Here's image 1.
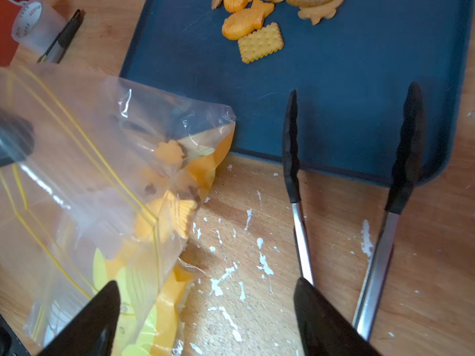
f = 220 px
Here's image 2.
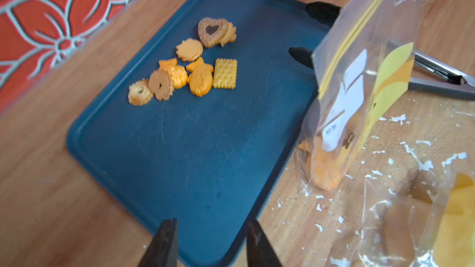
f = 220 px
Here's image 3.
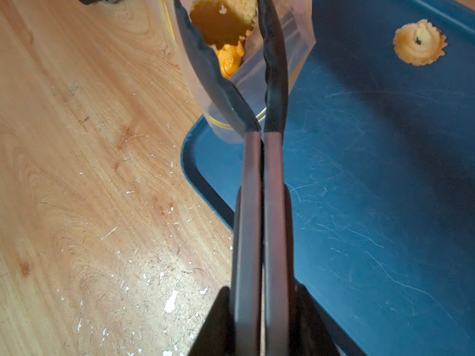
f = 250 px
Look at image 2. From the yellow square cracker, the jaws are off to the left as seen in the photo.
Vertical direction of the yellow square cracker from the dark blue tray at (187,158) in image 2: up
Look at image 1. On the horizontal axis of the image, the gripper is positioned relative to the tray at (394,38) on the left.
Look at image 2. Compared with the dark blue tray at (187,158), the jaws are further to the right in the image.
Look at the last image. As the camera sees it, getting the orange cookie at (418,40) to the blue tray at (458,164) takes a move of 0.7 inches to the right, 4.1 inches down and 0.9 inches back.
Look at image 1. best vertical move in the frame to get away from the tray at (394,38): down
